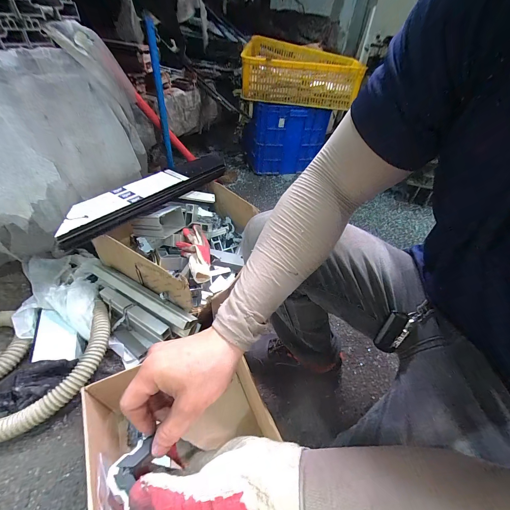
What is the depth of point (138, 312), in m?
0.69
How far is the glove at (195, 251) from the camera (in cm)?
81.9
